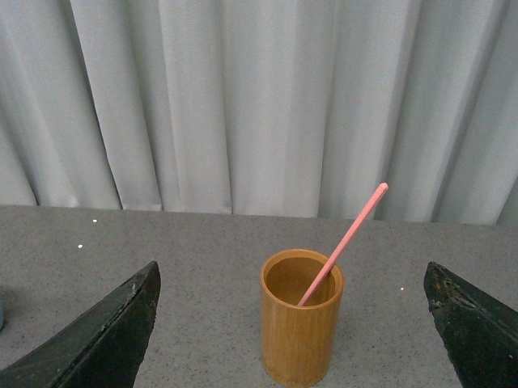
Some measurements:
Query: I'd like to know the vertical offset, gripper frame, from my fingers' line to the holder near (299, 326).
Result: down: 0.179 m
Query: For this image, determine the depth of the holder near (299, 326).
Result: 0.294 m
Query: The holder near (299, 326) on the left side of the tool? Answer yes or no.
Result: no
